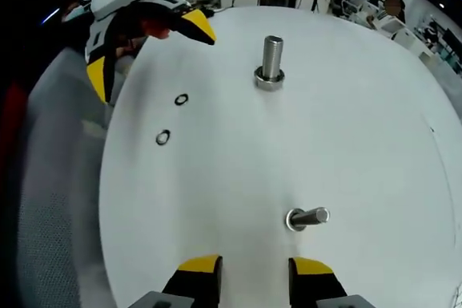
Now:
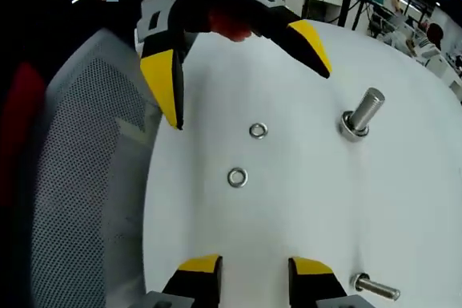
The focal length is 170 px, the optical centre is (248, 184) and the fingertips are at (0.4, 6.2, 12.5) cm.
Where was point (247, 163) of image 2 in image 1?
[171, 126]
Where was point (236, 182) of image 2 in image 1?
[163, 141]
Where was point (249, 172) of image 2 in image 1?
[172, 132]
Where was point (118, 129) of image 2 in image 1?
[83, 129]
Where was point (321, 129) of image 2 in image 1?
[239, 87]
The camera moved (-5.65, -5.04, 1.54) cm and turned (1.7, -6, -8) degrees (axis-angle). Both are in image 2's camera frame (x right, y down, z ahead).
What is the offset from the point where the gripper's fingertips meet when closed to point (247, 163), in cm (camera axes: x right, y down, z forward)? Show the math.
Match in image 1: (171, 126)
Lens distortion: too large to triangulate
Estimated depth ≈ 16.2 cm
Right of the camera = (x - centre x) * depth / focal length = (247 - 248) * 16.2 / 170 = -0.1 cm
Down from the camera = (y - centre y) * depth / focal length = (163 - 184) * 16.2 / 170 = -2.0 cm
From the fingertips = (right, down, depth) - fingertips = (-0.1, -2.0, 16.2) - (0.4, 6.2, 12.5) = (-0.5, -8.2, 3.7) cm
Would closing now pinch that exact spot? no
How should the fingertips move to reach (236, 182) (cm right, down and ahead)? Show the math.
Match in image 1: (163, 141)
Lens distortion: too large to triangulate
Estimated depth ≈ 15.7 cm
Right of the camera = (x - centre x) * depth / focal length = (236 - 248) * 15.7 / 170 = -1.1 cm
Down from the camera = (y - centre y) * depth / focal length = (182 - 184) * 15.7 / 170 = -0.2 cm
From the fingertips = (right, down, depth) - fingertips = (-1.1, -0.2, 15.7) - (0.4, 6.2, 12.5) = (-1.5, -6.4, 3.2) cm
Would closing now pinch that exact spot? no
